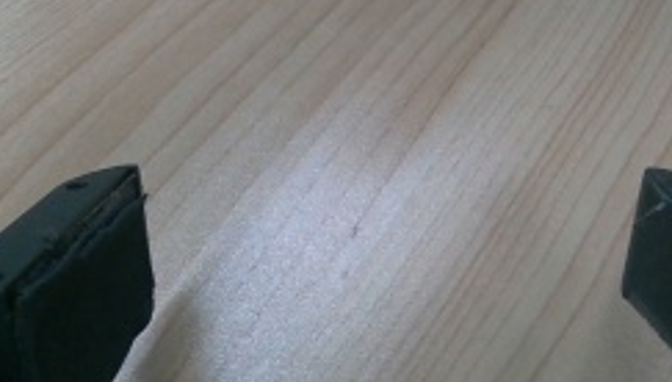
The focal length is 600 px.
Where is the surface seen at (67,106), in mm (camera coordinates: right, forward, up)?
(-60, 137, 19)

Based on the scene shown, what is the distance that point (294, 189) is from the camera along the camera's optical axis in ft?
0.42

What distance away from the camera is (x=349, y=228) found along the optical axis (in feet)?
0.41

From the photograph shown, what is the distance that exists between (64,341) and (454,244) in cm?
7.6

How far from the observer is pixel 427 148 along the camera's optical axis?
0.440 ft

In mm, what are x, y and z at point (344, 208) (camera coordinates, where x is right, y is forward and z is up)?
(2, 126, -4)

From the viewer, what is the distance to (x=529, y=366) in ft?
0.36

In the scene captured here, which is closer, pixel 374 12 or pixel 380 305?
pixel 380 305

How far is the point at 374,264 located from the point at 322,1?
7.3 centimetres

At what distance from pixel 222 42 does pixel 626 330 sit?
0.361 feet

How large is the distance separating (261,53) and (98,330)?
8.4 cm

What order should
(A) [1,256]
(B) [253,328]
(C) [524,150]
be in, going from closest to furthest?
(A) [1,256] < (B) [253,328] < (C) [524,150]

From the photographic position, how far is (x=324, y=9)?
0.15m

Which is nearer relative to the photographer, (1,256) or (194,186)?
(1,256)

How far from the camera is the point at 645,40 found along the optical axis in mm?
151

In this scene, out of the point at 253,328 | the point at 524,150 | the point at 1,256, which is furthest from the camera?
the point at 524,150

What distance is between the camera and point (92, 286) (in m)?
0.08

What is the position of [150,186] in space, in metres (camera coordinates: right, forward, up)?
(-0.039, 0.128, 0.001)

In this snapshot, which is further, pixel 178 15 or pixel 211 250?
pixel 178 15

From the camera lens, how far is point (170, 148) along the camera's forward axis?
132 millimetres

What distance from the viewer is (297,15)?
152 mm

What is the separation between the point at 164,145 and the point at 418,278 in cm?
6.2
